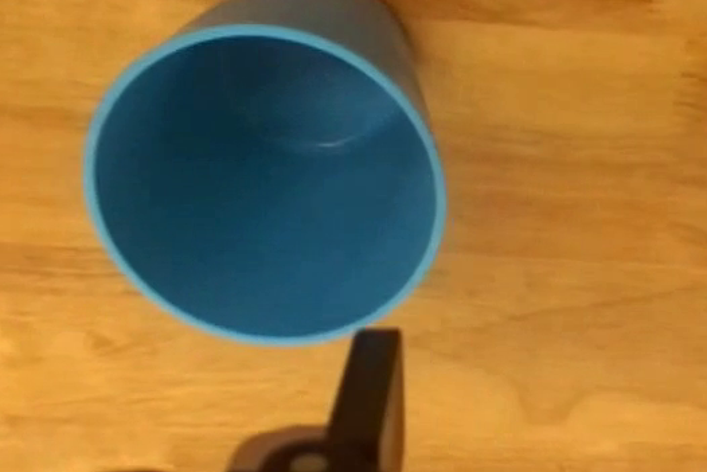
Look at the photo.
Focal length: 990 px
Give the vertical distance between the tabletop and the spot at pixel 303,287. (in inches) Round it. 3in
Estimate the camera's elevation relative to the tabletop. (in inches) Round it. 11in
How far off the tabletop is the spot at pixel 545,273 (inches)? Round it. 0in
